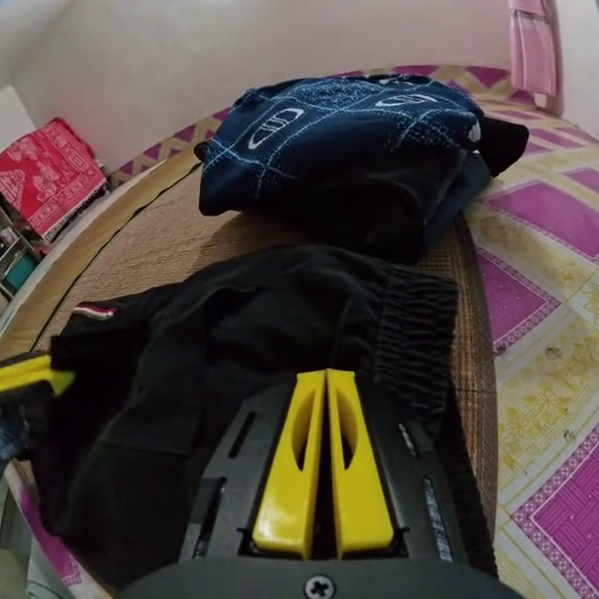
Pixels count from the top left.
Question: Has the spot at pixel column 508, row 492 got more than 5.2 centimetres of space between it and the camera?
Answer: Yes.

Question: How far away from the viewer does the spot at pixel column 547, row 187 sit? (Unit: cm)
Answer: The camera is 33 centimetres from the spot at pixel column 547, row 187.

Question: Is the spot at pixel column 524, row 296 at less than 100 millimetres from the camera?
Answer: No.

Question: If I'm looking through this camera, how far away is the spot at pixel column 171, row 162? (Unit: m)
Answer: The depth is 1.62 metres.

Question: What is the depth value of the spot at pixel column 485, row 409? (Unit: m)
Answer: 0.15 metres or so.

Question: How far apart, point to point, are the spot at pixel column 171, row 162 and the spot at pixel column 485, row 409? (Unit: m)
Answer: Close to 2.00 metres.

